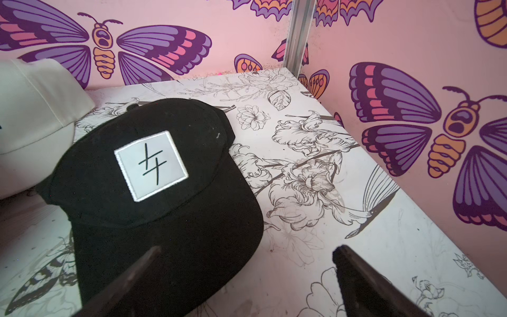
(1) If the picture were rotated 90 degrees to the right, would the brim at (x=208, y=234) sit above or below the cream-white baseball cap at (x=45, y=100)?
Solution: Below.
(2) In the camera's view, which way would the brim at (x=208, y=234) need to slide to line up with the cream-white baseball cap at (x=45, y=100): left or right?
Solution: Left.
